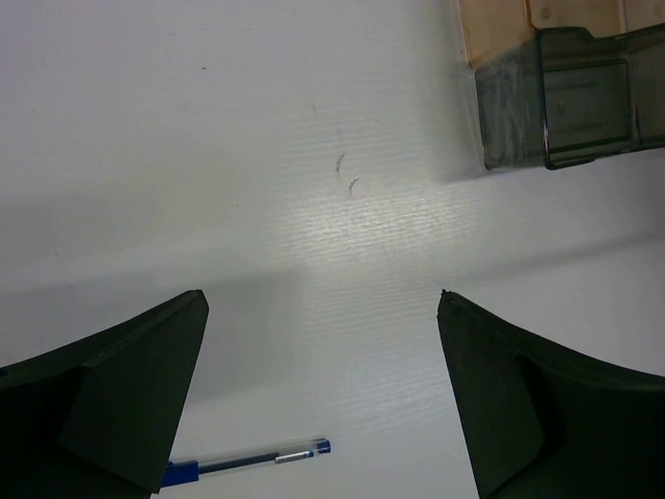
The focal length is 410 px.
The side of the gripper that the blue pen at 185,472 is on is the left.
